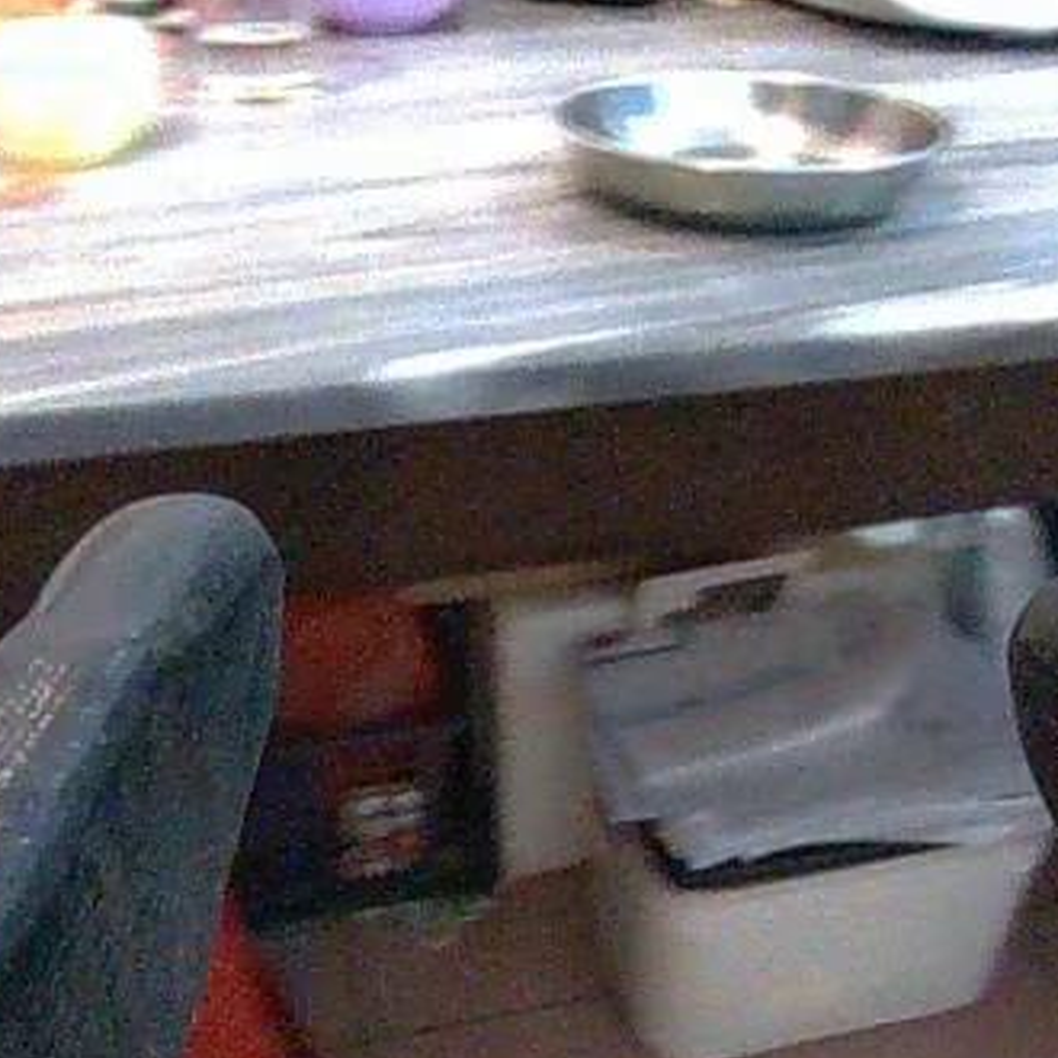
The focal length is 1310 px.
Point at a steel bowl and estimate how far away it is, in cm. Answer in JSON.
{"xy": [771, 133], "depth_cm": 56.4}
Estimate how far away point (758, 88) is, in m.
0.57
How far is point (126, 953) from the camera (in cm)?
7.0
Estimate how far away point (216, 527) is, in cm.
9.3
